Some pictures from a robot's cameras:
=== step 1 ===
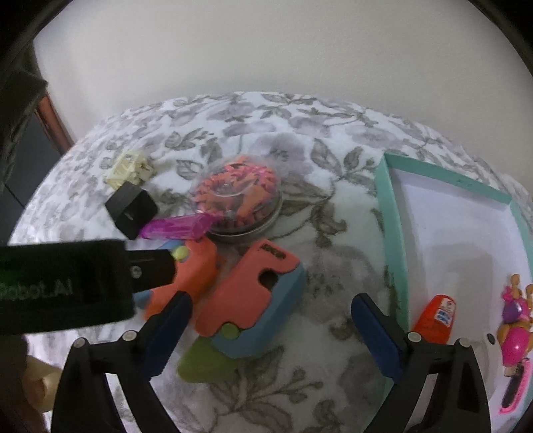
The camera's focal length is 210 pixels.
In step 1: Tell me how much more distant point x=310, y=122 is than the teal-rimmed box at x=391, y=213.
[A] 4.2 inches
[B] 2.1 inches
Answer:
A
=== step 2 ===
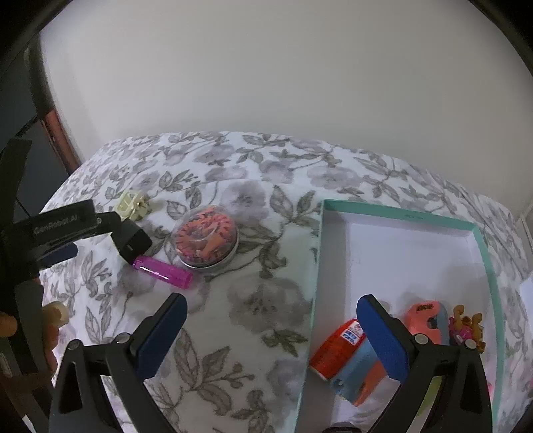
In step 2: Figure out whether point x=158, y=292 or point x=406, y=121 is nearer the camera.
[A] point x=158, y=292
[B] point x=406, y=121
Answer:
A
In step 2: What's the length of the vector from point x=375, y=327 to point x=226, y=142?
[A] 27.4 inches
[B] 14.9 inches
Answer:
B
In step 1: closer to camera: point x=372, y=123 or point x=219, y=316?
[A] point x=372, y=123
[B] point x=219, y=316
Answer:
B
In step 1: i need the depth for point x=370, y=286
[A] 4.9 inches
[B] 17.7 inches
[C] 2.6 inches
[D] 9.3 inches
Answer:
A
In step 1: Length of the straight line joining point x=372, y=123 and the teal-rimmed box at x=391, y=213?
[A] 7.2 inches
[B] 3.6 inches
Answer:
A
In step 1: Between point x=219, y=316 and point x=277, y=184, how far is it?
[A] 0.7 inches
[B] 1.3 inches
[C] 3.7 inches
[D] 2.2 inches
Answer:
C
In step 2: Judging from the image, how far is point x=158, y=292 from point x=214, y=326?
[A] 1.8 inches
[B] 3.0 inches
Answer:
B
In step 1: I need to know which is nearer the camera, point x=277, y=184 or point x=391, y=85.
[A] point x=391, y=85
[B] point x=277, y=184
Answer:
B
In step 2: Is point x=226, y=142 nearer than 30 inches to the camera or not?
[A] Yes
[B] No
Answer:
A
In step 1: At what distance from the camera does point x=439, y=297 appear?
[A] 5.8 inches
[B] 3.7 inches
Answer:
B
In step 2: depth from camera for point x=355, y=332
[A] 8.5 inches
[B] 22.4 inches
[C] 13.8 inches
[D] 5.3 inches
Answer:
D
